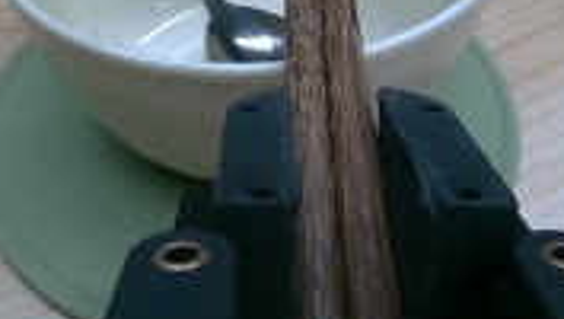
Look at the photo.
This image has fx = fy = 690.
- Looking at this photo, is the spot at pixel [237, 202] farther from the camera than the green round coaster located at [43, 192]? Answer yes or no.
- No
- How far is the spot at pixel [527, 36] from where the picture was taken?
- 24 cm
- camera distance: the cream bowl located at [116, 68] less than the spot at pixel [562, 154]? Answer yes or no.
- Yes
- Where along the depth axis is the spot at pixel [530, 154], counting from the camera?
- 20 cm
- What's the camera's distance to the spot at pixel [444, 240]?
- 8 cm
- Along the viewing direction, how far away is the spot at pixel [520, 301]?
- 7 cm
